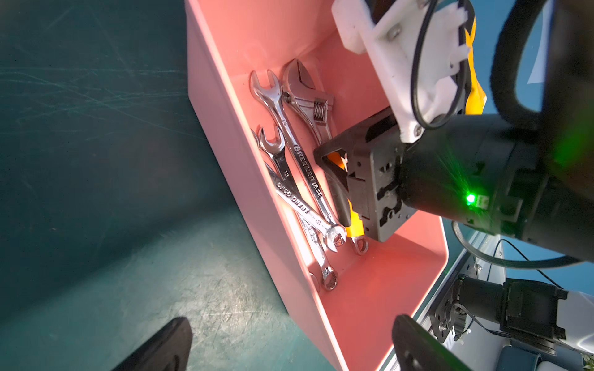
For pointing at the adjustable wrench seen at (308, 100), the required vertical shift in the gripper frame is up.
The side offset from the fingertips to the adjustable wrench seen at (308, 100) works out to 13 millimetres right.
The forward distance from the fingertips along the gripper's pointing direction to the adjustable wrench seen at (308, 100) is 154 millimetres.
